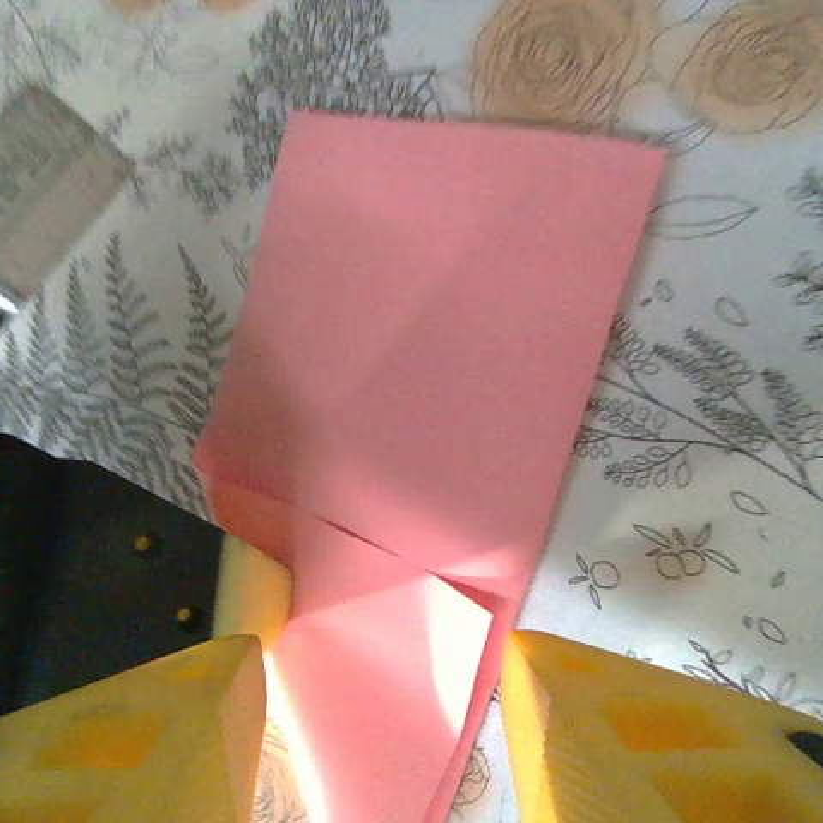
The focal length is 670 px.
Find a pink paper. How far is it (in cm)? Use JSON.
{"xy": [441, 266], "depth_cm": 15.8}
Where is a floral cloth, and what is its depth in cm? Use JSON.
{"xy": [734, 544], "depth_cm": 12.7}
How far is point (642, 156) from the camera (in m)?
0.139
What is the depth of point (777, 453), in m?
0.125
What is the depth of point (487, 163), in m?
0.154
